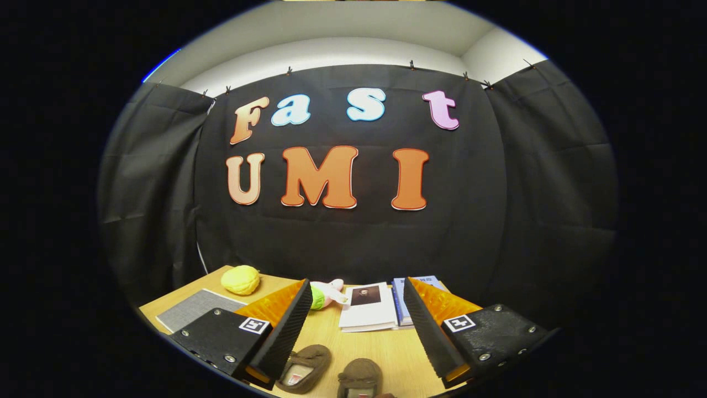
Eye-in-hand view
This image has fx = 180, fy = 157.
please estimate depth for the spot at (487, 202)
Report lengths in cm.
Depth: 73.3 centimeters.
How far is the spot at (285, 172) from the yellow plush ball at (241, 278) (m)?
About 0.596 meters.
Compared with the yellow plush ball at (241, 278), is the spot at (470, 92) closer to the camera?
Nope.
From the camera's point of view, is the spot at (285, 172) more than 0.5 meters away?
Yep.
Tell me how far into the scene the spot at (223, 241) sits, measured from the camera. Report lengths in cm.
I'd say 90.6 centimeters.
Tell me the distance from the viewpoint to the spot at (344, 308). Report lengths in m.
Estimated at 0.501 meters.
